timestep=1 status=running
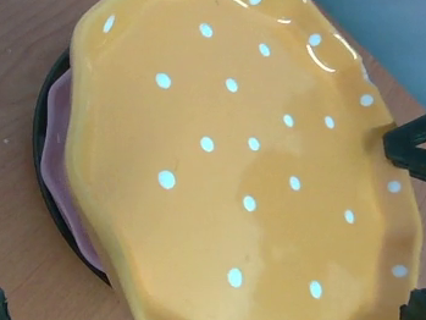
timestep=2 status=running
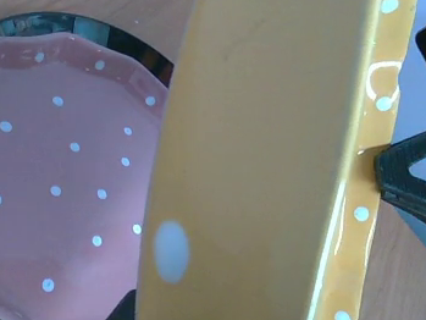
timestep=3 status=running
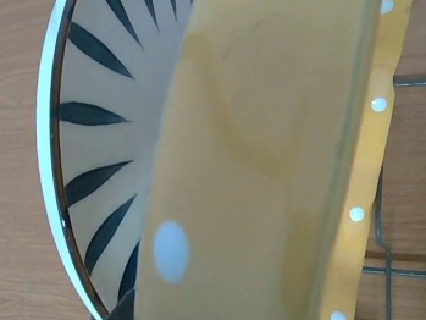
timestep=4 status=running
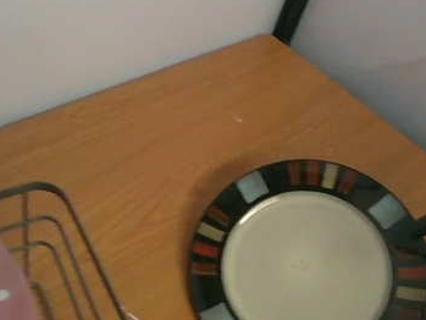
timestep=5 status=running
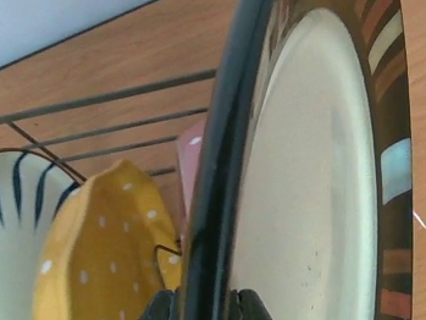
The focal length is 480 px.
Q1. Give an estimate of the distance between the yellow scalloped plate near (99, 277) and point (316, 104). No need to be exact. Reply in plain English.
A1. The distance separating the yellow scalloped plate near (99, 277) and point (316, 104) is roughly 132 millimetres.

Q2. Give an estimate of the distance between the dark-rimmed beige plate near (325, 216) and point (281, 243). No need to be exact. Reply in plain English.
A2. The actual distance between the dark-rimmed beige plate near (325, 216) and point (281, 243) is close to 38 millimetres.

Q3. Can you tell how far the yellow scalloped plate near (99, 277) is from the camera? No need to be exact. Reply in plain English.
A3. The z-distance from the camera to the yellow scalloped plate near (99, 277) is 226 millimetres.

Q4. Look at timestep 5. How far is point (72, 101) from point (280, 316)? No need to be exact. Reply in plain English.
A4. The actual distance between point (72, 101) and point (280, 316) is close to 354 millimetres.

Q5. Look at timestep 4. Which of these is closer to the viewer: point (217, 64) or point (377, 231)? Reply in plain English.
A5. Between point (377, 231) and point (217, 64), the nearer to the camera turns out to be point (377, 231).

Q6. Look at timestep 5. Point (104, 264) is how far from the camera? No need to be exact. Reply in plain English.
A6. Point (104, 264) has a depth from the camera of 235 millimetres.

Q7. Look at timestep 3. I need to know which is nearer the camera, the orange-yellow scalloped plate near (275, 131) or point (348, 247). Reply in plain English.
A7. Between the orange-yellow scalloped plate near (275, 131) and point (348, 247), the one closer to the camera is the orange-yellow scalloped plate near (275, 131).

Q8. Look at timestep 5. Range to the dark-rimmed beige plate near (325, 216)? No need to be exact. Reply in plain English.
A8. The camera is separated from the dark-rimmed beige plate near (325, 216) by 183 millimetres.

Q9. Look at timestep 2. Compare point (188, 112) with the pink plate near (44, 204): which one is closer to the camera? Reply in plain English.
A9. Of point (188, 112) and the pink plate near (44, 204), the lower depth value goes to point (188, 112).

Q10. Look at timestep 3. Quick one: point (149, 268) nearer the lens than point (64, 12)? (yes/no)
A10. yes

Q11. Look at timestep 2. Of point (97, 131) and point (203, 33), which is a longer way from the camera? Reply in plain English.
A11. Of point (97, 131) and point (203, 33), the one sitting further away is point (97, 131).

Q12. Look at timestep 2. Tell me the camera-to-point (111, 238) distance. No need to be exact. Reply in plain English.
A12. The estimated depth of point (111, 238) from the camera is 272 millimetres.

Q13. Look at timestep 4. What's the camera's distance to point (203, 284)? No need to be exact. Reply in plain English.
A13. Seen from the camera, point (203, 284) lies at a depth of 457 millimetres.

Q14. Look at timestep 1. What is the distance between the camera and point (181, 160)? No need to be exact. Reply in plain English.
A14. Point (181, 160) appears at a camera distance of 191 millimetres.

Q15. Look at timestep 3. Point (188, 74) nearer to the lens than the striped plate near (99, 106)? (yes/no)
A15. yes

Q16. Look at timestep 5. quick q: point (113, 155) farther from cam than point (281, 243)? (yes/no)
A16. yes

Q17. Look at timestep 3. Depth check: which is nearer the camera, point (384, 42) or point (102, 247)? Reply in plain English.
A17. Between point (384, 42) and point (102, 247), the lens is nearest to point (102, 247).

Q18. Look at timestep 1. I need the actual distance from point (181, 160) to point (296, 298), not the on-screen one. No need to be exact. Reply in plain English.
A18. Point (296, 298) lies at a distance from point (181, 160) of about 76 millimetres.

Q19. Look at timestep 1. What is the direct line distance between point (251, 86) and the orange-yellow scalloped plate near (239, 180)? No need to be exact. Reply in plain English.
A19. Between point (251, 86) and the orange-yellow scalloped plate near (239, 180), the distance is 51 millimetres.

